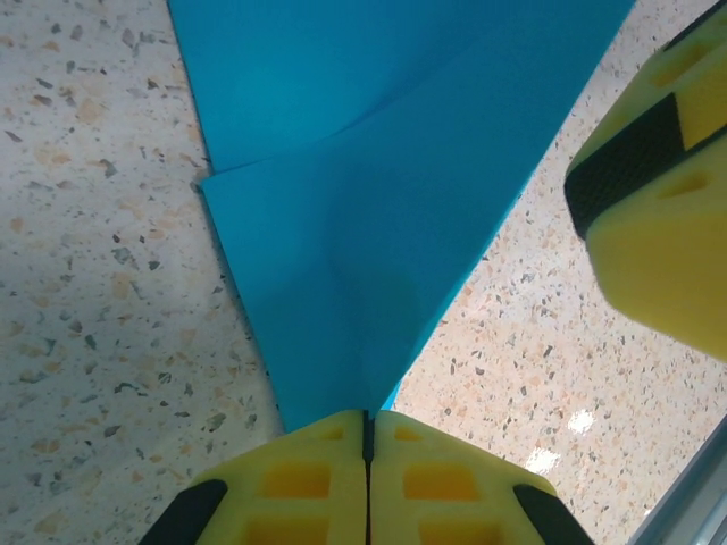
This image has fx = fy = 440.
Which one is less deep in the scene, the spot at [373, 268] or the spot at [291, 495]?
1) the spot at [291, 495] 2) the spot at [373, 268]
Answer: 1)
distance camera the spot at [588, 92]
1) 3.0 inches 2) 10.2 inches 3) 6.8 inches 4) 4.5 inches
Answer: 3)
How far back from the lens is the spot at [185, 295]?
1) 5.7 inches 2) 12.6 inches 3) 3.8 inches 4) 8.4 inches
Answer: 3)
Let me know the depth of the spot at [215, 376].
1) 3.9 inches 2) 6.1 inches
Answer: 1)
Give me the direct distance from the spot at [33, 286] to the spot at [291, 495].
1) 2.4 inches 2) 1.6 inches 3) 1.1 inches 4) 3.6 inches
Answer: 1)
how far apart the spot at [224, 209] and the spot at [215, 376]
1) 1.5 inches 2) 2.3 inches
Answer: 1)
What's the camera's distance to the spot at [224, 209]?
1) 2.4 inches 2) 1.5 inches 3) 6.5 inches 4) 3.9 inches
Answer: 4)
